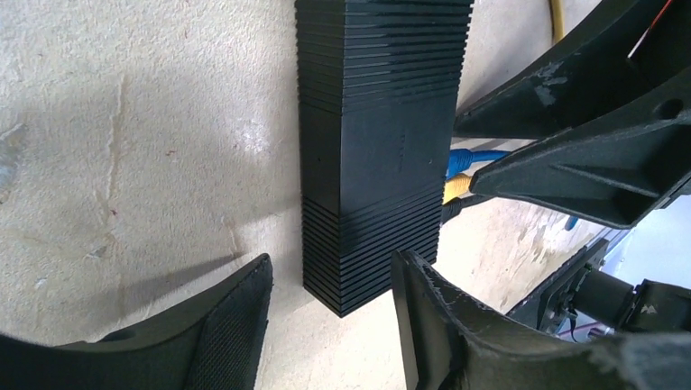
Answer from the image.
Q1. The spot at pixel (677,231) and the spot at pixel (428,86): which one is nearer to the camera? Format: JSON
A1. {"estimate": "spot at pixel (428,86)"}

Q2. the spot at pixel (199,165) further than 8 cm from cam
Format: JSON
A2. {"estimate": true}

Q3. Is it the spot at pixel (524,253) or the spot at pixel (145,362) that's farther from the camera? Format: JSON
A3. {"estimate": "spot at pixel (524,253)"}

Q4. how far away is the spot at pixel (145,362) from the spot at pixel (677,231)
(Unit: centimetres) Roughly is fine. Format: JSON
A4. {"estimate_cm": 86}

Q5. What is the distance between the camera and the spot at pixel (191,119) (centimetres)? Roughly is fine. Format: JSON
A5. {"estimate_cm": 12}

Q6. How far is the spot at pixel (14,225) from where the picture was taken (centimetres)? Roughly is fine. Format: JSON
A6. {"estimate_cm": 10}

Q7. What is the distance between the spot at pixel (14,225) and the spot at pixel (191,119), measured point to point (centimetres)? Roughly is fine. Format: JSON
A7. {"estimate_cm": 5}

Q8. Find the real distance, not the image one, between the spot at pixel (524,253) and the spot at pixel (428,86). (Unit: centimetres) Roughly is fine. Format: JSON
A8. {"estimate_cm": 29}

